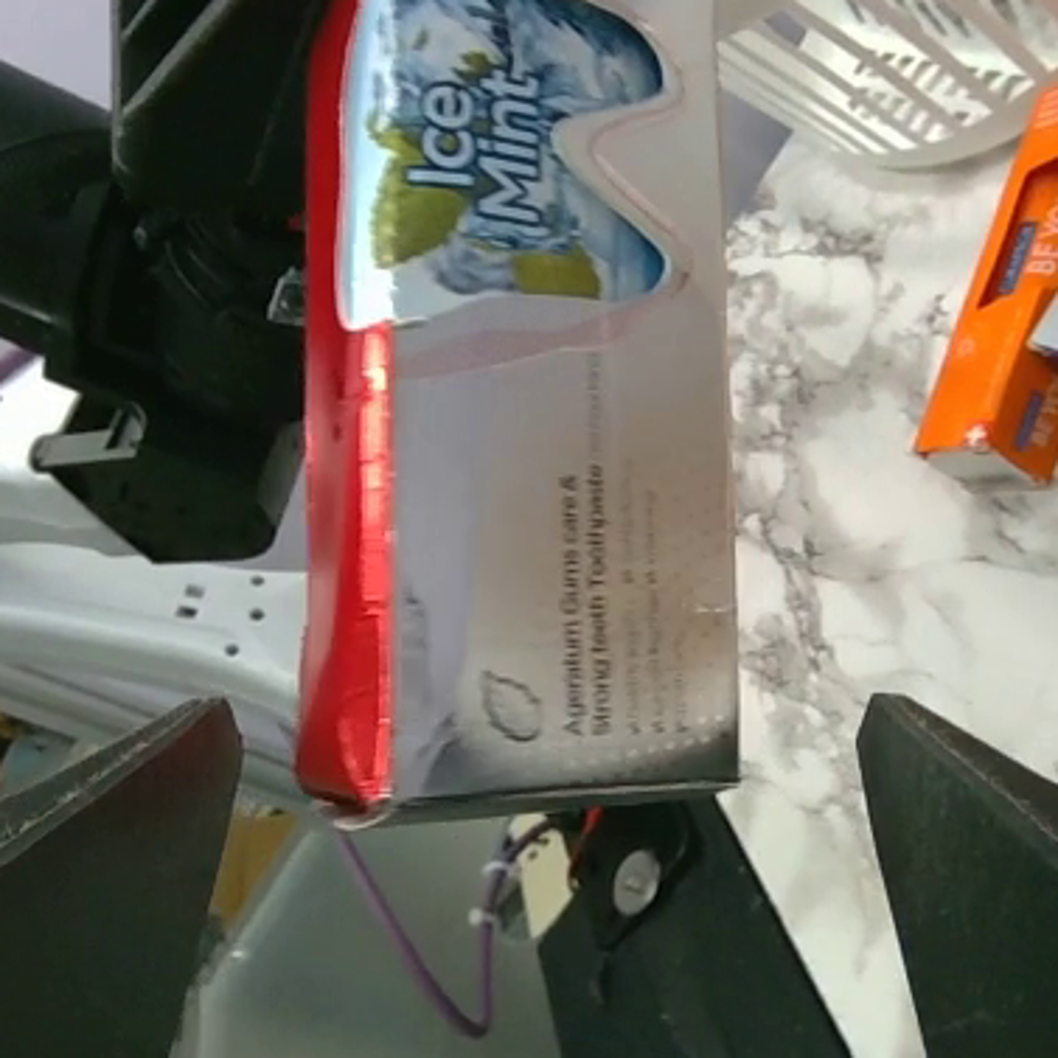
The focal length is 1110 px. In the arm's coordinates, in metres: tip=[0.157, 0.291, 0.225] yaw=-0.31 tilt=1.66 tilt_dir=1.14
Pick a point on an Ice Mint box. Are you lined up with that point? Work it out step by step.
Ice Mint box: at (520, 596)
Going straight down, the gripper lands at: (543, 721)
Offset right in the image ≈ 0.020 m (as if seen from straight overhead; perspective puts the point's pixel left of the landing spot)
Offset up in the image ≈ -0.003 m
Image right, in the arm's axes = (cos(yaw), sin(yaw)) = (cos(-0.31), sin(-0.31)) = (0.952, -0.305)
Image up, in the arm's axes = (-sin(yaw), cos(yaw)) = (0.305, 0.952)
Move = offset right × image right + offset up × image up = 0.020 × (0.952, -0.305) + (-0.003) × (0.305, 0.952) = (0.018, -0.009) m
Goal = tip + move = (0.157, 0.291) + (0.018, -0.009) = (0.175, 0.282) m
Distance to move = √(0.018² + (-0.009)²) = 0.02012 m
Lined up (within 0.02 m)? 0.02012 ≥ 0.02, so no
